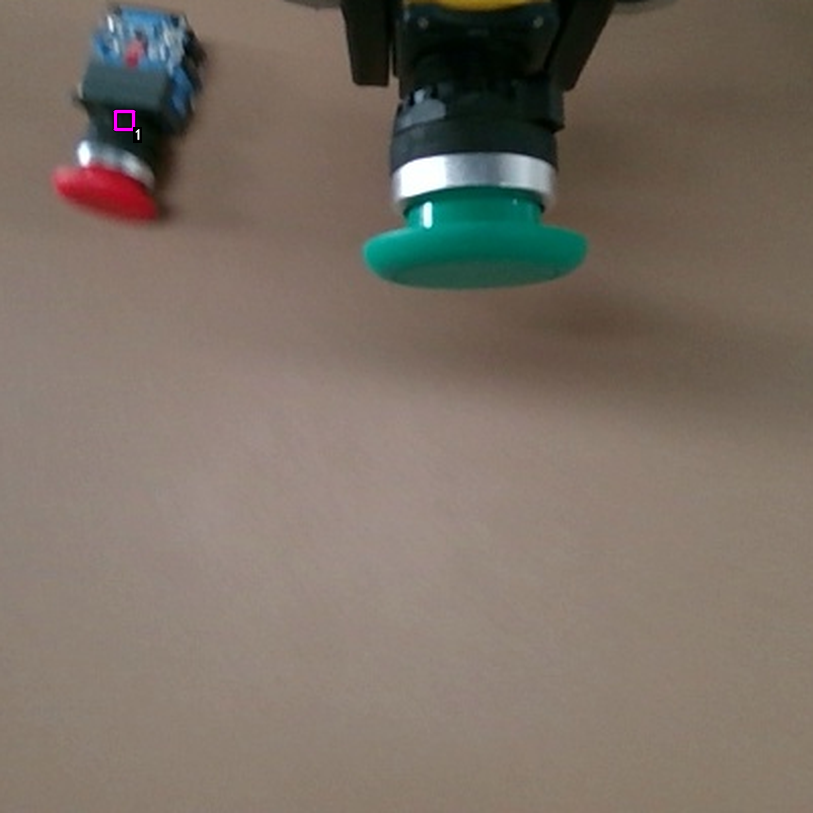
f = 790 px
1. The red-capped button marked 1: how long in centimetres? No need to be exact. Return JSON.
{"answer_cm": 8}
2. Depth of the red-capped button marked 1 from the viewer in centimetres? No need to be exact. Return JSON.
{"answer_cm": 30}
